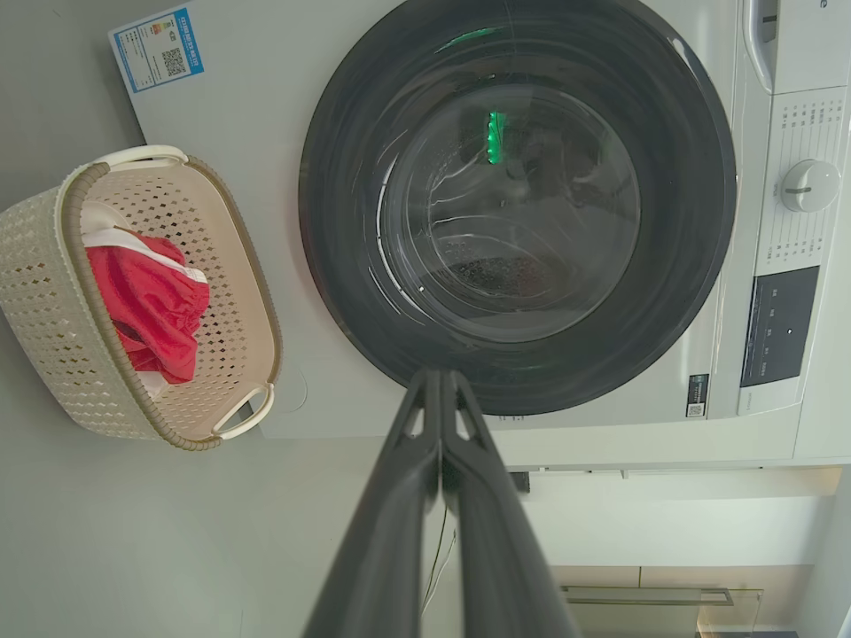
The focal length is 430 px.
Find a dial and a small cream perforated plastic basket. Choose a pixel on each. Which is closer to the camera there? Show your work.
Dial: at (810, 187), depth ≈ 45.8 cm
Small cream perforated plastic basket: at (61, 335), depth ≈ 33.4 cm
Compare the depths: 33.4 < 45.8
Answer: small cream perforated plastic basket
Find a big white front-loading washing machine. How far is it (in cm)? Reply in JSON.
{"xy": [530, 174], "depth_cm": 48.5}
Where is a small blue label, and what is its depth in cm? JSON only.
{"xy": [160, 56], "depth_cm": 45.6}
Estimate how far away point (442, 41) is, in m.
0.402
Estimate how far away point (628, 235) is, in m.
0.476
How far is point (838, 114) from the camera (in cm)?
43.6
